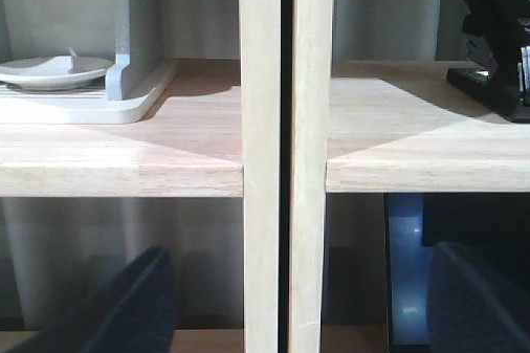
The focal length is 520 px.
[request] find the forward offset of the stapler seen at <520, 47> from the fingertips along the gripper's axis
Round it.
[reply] 23 cm
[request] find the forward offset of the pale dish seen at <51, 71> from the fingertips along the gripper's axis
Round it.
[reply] 26 cm
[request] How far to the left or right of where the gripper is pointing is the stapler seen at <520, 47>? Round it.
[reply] Right 15 cm
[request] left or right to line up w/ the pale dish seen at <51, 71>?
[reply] Left
